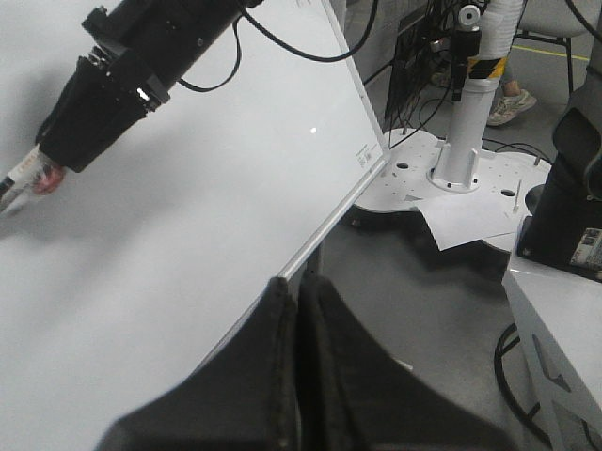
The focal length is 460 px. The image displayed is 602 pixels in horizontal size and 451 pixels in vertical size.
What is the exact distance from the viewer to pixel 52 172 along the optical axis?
1.113 feet

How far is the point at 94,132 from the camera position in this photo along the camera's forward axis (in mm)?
334

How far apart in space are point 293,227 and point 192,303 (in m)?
0.180

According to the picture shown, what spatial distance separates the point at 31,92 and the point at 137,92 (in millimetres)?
118

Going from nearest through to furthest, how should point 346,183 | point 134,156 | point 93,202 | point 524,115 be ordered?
point 93,202 < point 134,156 < point 346,183 < point 524,115

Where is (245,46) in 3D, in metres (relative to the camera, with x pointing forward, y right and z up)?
(0.572, -0.070, 0.196)

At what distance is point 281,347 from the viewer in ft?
0.284

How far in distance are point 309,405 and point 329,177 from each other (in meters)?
0.600

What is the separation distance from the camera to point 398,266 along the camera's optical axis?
5.582ft

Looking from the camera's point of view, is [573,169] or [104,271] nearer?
[104,271]

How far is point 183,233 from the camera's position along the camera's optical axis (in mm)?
474

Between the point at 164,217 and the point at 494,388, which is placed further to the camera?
the point at 494,388

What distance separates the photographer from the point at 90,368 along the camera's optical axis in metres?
0.389

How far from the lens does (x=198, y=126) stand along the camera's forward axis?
0.503 m

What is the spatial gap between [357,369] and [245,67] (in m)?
0.535

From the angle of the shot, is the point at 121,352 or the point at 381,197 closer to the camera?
the point at 121,352

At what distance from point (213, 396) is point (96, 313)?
14.87 inches

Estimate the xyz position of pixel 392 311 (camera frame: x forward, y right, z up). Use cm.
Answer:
(152.0, 29.9, -35.1)

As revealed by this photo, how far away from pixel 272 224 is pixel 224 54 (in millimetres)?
209

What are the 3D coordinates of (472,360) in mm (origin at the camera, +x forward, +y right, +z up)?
(1376, 506, -461)

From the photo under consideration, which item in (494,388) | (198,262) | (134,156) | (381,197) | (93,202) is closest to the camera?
(93,202)

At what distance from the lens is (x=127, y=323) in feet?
1.372

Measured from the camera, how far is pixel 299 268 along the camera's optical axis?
0.593 metres
